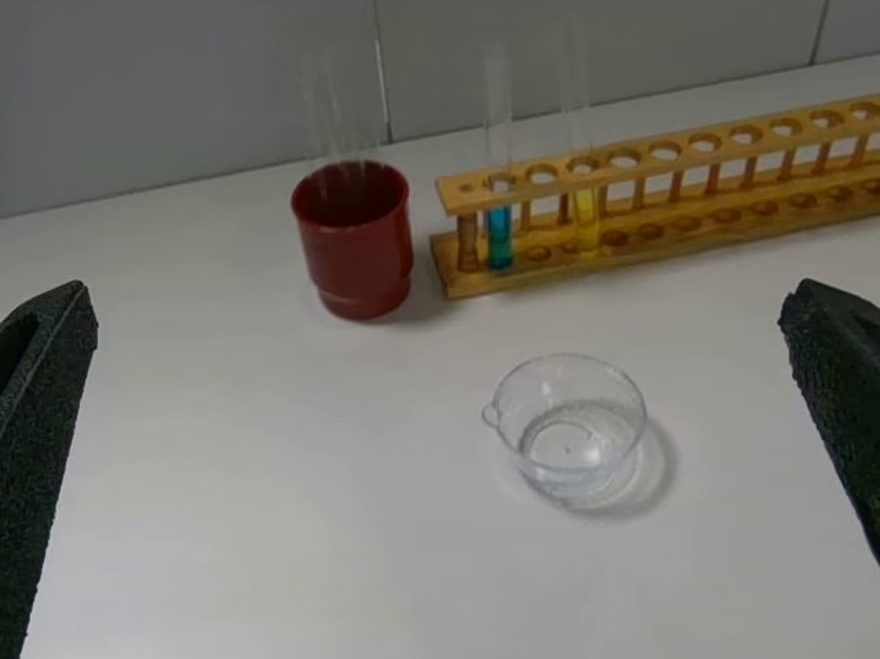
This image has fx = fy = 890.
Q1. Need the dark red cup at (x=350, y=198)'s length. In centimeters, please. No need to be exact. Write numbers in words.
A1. eleven centimetres

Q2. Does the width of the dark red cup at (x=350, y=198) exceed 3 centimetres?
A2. yep

